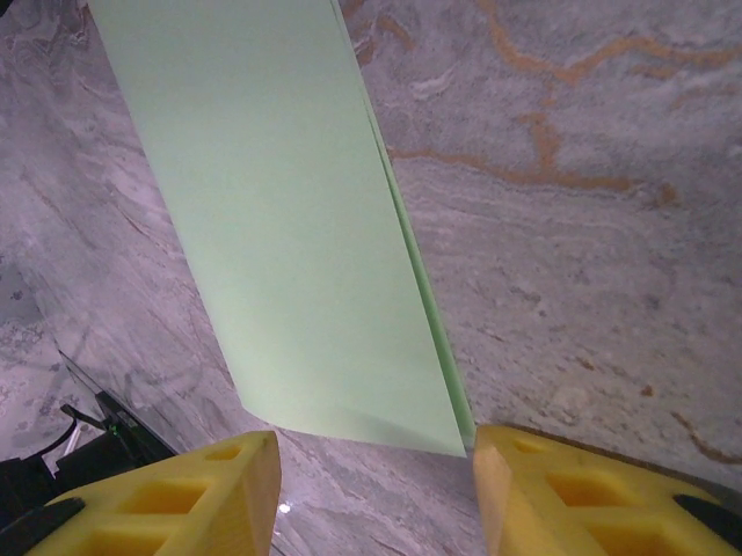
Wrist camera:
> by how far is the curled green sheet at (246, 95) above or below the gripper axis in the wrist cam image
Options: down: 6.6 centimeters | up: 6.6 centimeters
up: 6.6 centimeters
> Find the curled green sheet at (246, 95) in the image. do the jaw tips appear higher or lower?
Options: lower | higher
lower
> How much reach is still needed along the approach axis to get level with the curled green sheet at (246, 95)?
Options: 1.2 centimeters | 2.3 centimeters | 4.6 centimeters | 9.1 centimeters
4.6 centimeters
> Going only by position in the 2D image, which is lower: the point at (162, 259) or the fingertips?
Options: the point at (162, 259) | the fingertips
the fingertips
